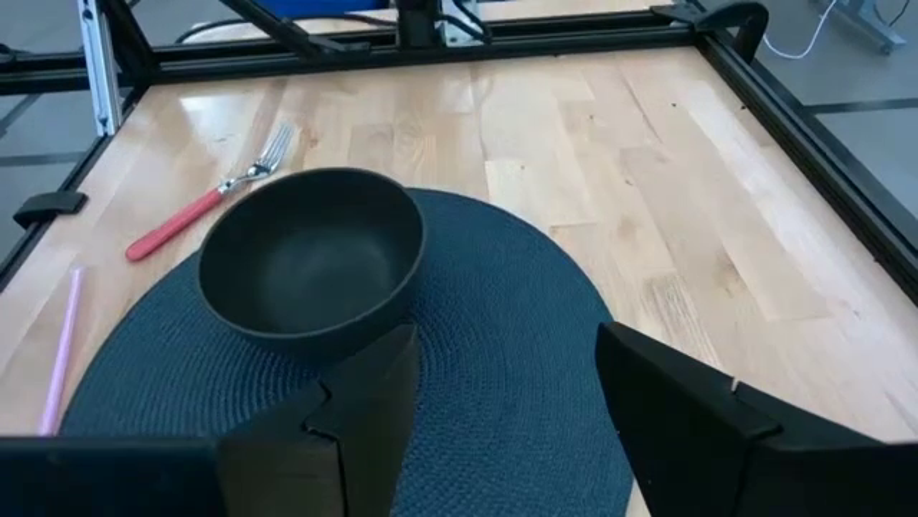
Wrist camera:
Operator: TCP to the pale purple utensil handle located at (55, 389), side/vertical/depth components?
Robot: left: 0.297 metres, down: 0.142 metres, forward: 0.175 metres
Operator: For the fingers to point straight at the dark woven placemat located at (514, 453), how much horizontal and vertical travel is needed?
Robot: right: 0.021 metres, down: 0.151 metres
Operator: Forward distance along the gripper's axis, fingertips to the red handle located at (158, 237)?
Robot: approx. 0.298 metres
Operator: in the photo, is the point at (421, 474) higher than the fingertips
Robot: no
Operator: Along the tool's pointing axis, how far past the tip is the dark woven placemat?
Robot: approx. 0.126 metres
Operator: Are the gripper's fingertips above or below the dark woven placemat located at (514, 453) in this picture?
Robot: above
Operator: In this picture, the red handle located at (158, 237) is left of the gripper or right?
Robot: left
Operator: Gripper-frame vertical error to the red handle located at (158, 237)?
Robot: down: 0.069 metres
